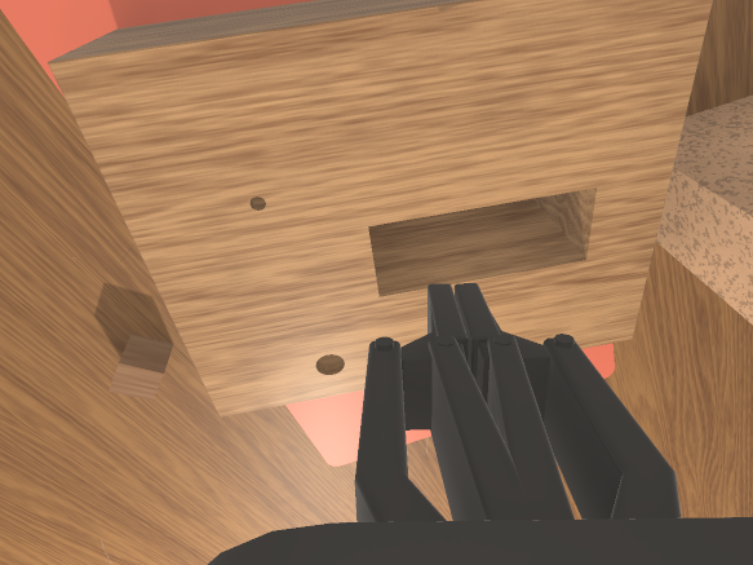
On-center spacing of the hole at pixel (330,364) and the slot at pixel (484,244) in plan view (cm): 9.1 centimetres
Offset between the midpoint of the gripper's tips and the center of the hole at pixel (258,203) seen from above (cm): 6.8 centimetres
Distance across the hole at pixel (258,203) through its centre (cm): 0.6 centimetres
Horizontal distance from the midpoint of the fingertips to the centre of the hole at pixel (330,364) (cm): 7.6 centimetres
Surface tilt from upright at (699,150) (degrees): 0 deg
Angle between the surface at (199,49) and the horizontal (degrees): 0 deg
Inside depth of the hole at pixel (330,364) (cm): 0.7 centimetres
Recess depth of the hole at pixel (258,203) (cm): 0.4 centimetres
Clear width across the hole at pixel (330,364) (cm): 1.4 centimetres
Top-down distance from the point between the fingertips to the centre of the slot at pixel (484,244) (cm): 2.5 centimetres
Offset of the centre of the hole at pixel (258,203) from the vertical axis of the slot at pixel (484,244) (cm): 9.2 centimetres
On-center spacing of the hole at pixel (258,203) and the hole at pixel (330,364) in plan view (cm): 8.9 centimetres
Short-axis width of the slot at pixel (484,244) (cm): 3.6 centimetres
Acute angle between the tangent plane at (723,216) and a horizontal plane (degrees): 90 deg
